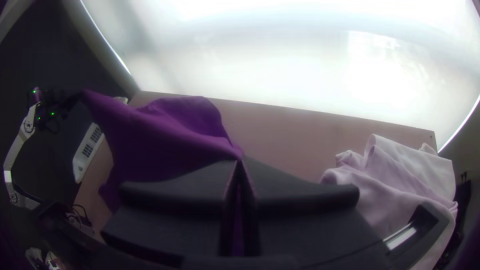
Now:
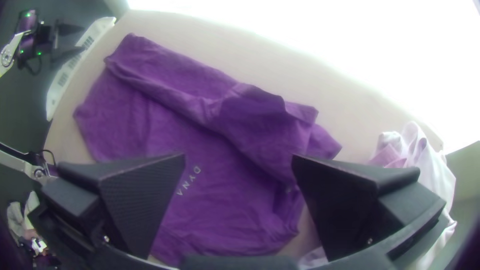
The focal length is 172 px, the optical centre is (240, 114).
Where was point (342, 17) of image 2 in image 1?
[301, 65]
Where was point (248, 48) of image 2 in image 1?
[229, 116]
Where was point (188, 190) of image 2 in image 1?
hidden
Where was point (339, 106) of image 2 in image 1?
[304, 143]
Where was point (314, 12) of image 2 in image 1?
[279, 68]
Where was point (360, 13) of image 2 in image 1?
[313, 55]
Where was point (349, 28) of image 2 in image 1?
[310, 71]
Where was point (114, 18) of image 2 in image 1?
[126, 98]
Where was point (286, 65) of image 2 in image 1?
[258, 123]
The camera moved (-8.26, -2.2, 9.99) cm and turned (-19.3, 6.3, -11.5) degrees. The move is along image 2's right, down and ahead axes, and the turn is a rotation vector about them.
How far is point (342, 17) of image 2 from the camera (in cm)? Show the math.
In image 1: (301, 65)
Lens distortion: too large to triangulate
Estimated depth ≈ 32.7 cm
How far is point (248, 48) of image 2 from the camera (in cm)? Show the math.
In image 1: (229, 116)
Lens distortion: small
With the camera's turn undone = (229, 116) rotated by (19.3, -6.3, 11.5) degrees = (214, 51)
Shift in x = 214 − 248 = -34 px
Pixels from centre = 214 − 240 = -26 px
Depth = (focal length × move right − pixels from centre × move ahead) / shift = (172 × (-8.26) − (-26) × 9.99) / (-34) = (-1420.72 − (-259.74)) / (-34) = -1160.98 / (-34) = 34.1 cm
